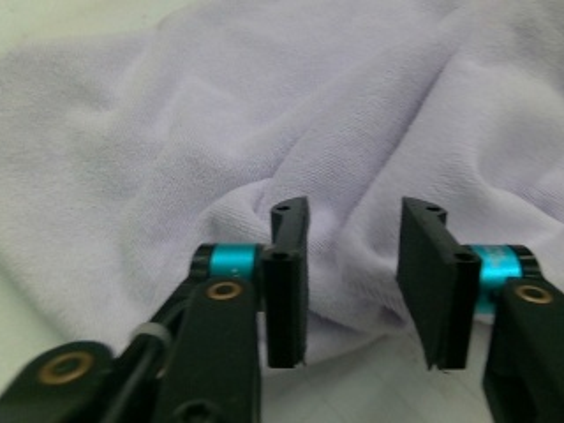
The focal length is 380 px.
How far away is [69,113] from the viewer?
193 mm

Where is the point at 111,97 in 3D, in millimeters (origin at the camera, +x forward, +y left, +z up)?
(200, 85, 57)

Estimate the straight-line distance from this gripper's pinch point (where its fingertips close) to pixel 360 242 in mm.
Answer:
11

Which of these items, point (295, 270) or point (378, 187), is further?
point (378, 187)

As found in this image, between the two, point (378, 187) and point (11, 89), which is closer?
point (378, 187)

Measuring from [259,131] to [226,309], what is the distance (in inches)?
5.20

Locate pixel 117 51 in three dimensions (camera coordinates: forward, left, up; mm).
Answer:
(216, 89, 87)

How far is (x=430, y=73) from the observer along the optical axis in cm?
15.9

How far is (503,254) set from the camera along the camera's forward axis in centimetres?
7.7

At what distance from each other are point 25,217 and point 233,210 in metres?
0.096

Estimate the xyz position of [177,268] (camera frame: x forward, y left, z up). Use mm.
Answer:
(142, 37, -21)

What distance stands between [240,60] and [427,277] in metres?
0.185

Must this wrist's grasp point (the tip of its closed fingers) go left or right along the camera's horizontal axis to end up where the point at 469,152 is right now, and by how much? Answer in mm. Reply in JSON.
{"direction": "right", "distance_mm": 47}

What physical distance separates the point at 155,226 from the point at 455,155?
0.386 ft

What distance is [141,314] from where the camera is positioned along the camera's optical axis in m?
0.133

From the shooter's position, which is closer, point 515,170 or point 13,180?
point 515,170

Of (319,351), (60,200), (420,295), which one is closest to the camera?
(420,295)

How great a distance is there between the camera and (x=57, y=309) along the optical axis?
0.496ft

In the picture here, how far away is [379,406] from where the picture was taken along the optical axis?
129mm

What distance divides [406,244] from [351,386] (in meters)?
0.066

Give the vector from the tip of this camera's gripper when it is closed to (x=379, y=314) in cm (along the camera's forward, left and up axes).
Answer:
(0.6, -1.1, -2.5)

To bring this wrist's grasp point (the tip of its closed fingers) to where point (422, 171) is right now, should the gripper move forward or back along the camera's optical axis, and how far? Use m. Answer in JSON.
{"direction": "forward", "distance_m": 0.022}

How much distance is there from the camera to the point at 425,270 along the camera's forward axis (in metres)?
0.083

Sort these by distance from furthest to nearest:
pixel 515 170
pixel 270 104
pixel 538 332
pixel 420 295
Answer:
pixel 270 104
pixel 515 170
pixel 420 295
pixel 538 332

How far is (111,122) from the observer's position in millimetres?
190

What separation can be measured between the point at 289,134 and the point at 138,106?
79mm

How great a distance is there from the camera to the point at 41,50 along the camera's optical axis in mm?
198
